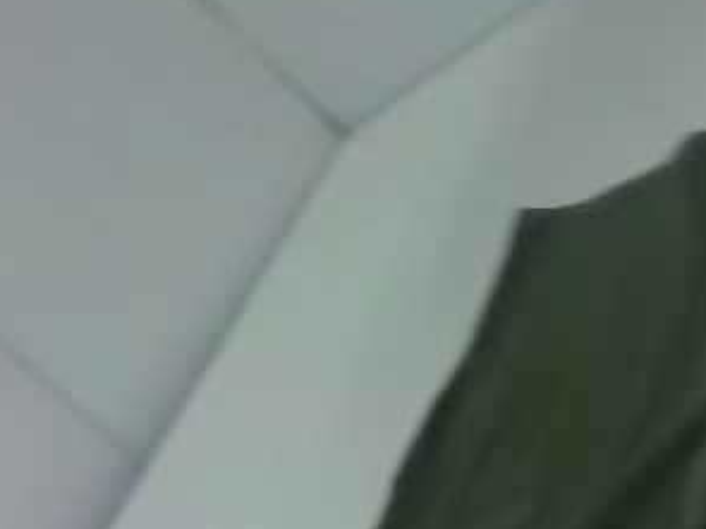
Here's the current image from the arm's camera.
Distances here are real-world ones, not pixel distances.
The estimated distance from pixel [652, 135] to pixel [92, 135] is 543 mm.
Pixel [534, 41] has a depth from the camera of 1099 mm.
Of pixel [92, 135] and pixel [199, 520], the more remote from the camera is pixel [92, 135].
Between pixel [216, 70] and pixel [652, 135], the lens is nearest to pixel [652, 135].
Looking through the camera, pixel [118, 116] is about 1207 mm away.
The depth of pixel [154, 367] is 1157 mm.
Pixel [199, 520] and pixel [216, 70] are 495 mm apart.
